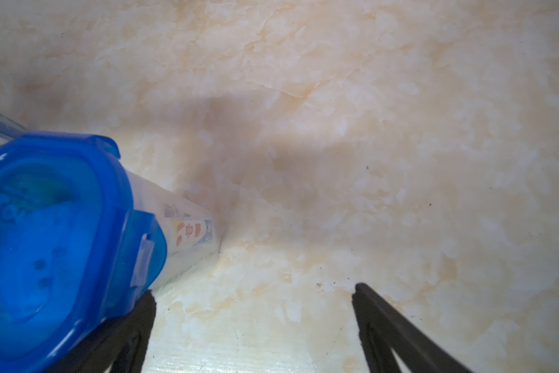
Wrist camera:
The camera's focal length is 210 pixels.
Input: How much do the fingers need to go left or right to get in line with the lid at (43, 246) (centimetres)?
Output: 8.4 cm to the left
